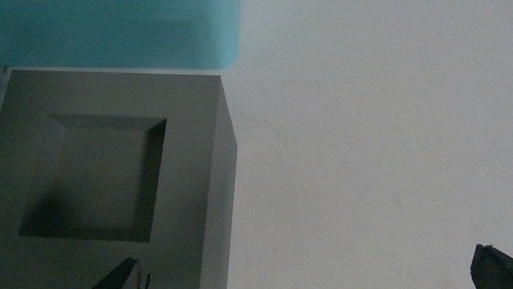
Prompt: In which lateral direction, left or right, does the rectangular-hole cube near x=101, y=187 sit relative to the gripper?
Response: left

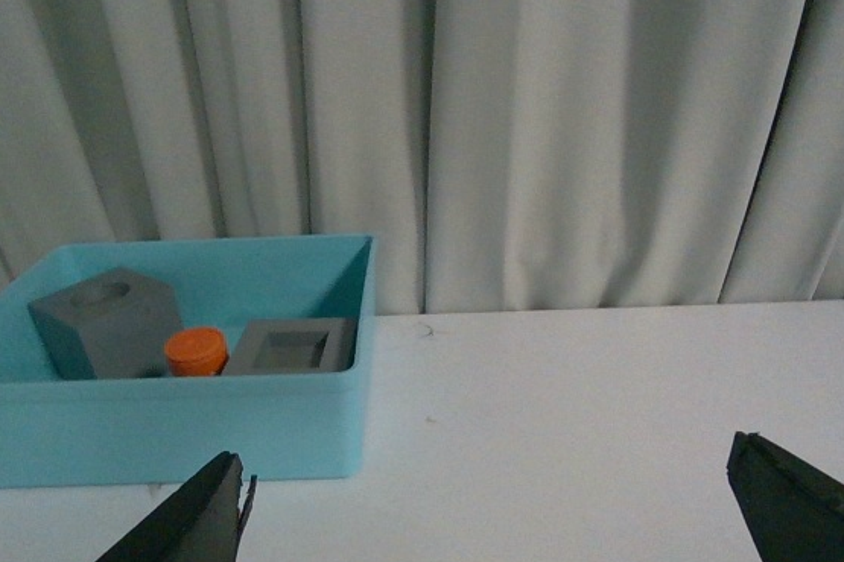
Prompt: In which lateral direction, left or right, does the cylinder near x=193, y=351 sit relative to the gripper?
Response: left

